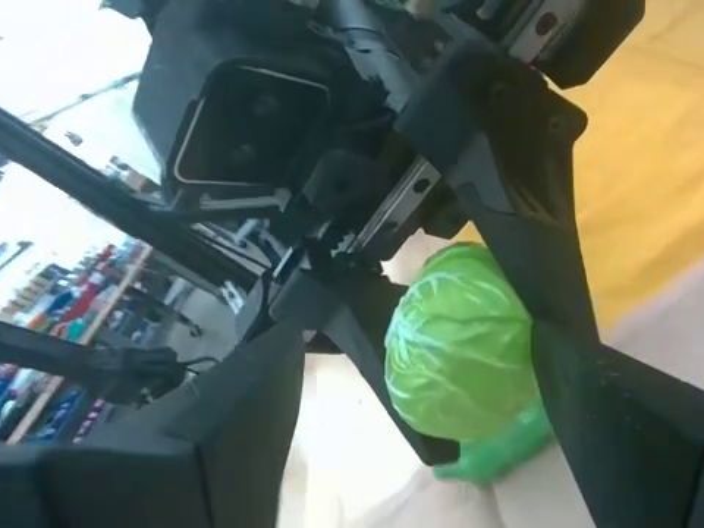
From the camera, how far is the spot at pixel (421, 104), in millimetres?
~130 mm.
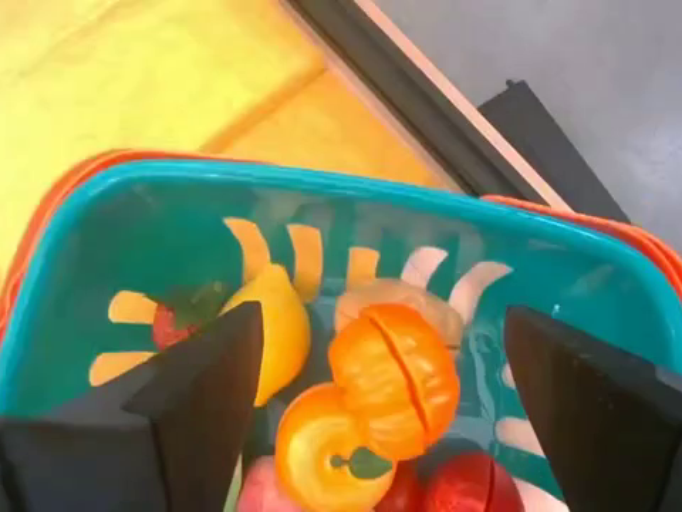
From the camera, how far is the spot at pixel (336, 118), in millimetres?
~247 mm.
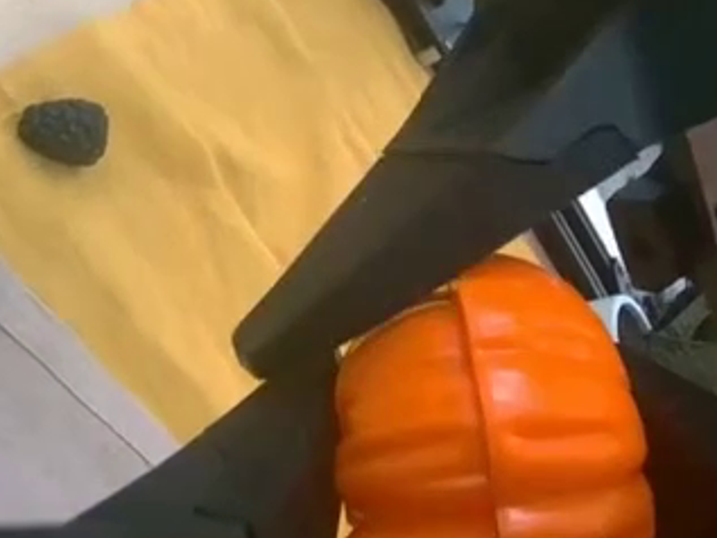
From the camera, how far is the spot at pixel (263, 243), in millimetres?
~317 mm.
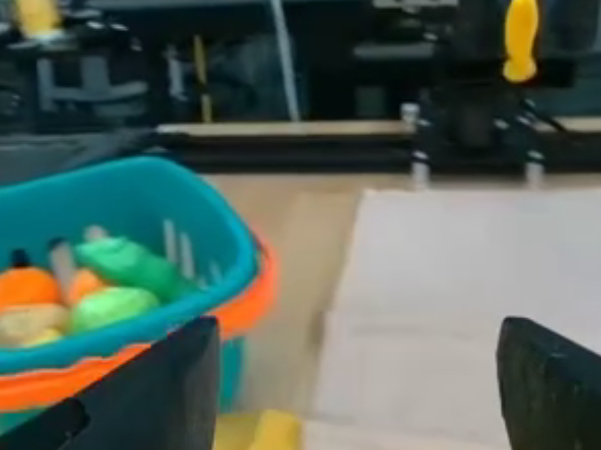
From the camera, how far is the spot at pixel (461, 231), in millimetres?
~534 mm.
